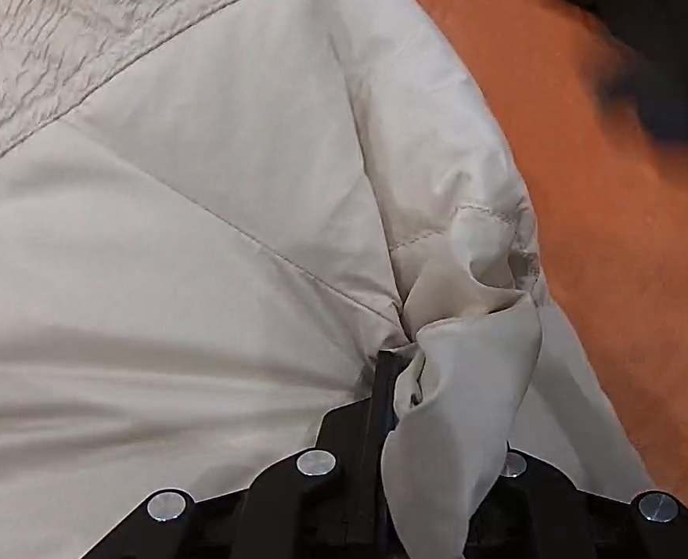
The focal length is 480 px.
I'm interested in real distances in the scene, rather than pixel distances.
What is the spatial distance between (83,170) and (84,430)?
7.6 centimetres

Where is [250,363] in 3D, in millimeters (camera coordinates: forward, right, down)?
(122, -24, 22)

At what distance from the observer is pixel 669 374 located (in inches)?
7.17

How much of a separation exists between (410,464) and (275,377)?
2.18 inches

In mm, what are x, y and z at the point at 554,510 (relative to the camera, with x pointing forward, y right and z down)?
(62, 30, 36)

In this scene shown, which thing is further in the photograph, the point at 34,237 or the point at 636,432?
the point at 636,432

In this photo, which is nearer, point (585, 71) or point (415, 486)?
point (415, 486)

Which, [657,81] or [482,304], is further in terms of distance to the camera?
[657,81]

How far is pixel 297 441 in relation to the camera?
11.9 cm

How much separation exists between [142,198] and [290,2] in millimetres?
78

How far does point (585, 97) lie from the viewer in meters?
0.316

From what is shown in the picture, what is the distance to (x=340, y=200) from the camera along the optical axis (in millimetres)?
134

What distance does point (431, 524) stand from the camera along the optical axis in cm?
6.9

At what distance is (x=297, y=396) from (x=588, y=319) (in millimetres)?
151

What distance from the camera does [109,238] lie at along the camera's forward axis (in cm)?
12.9

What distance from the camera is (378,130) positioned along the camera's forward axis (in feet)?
0.459

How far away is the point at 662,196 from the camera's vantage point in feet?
0.813
